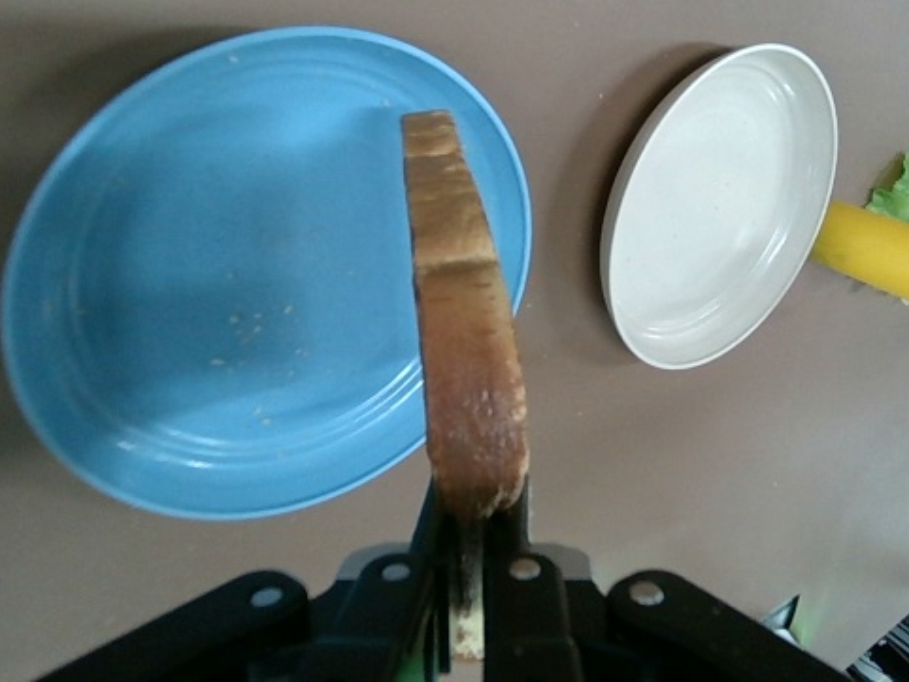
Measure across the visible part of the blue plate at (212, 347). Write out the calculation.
Physical size ≈ 19.6 cm
Opposite edges: (108, 490), (413, 48)
Size in the image = √((413 − 108)² + (490 − 48)²) = 537 px
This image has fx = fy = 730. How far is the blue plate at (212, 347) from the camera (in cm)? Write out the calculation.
Distance from the camera = focal length × physical size / size in the image = 730 × 19.6 / 537 = 26.6 cm
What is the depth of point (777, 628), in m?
0.827
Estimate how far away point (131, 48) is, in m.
0.236
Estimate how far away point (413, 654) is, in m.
0.103
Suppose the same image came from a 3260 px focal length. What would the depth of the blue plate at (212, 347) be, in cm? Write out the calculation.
Distance from the camera = focal length × physical size / size in the image = 3260 × 19.6 / 537 = 119.0 cm
